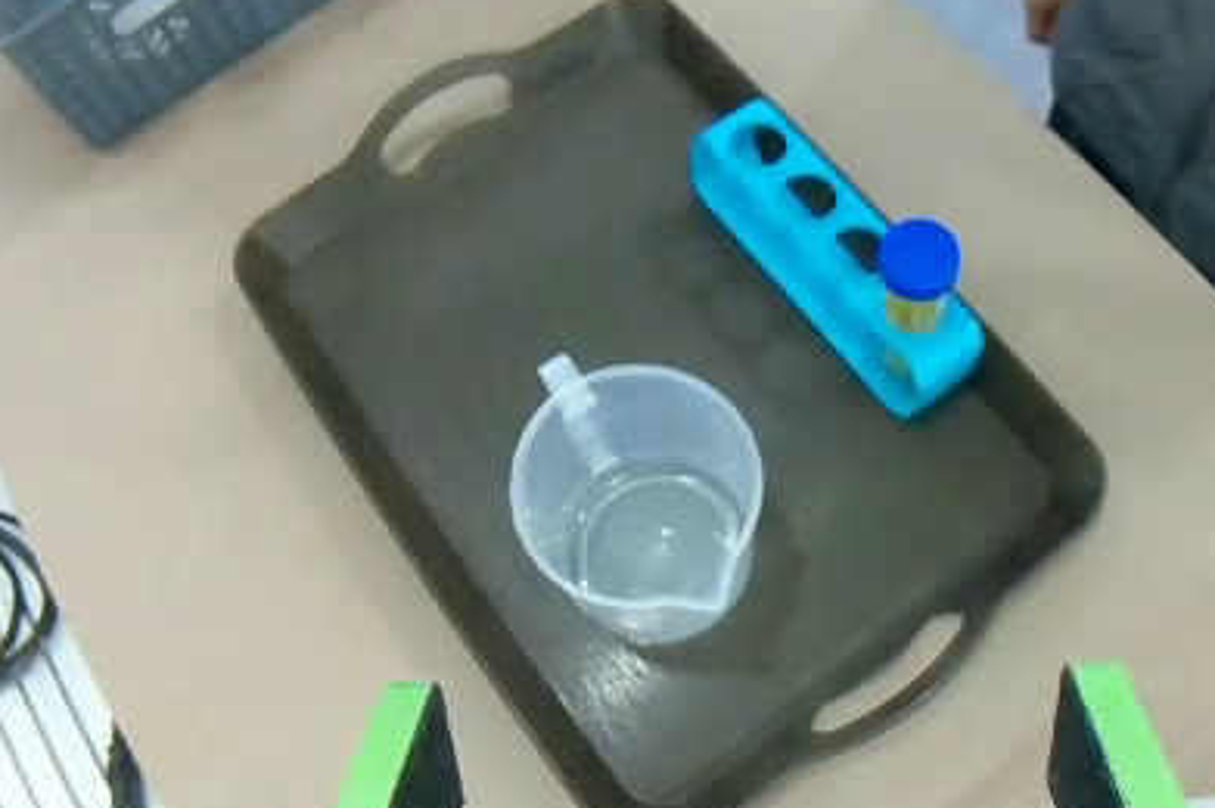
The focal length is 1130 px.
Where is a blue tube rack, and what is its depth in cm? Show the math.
Location: (781, 200)
Endpoints: (717, 123), (953, 388)
Size in the image = sqrt((953 - 717)**2 + (388 - 123)**2) = 355 px
Physical size ~ 17.5 cm
Distance = focal length * physical size / size in the image = 1130 * 17.5 / 355 = 55.7 cm
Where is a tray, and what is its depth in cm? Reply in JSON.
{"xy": [545, 231], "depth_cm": 59.3}
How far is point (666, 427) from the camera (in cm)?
47.0
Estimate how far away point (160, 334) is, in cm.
58.0
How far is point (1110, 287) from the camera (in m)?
0.58
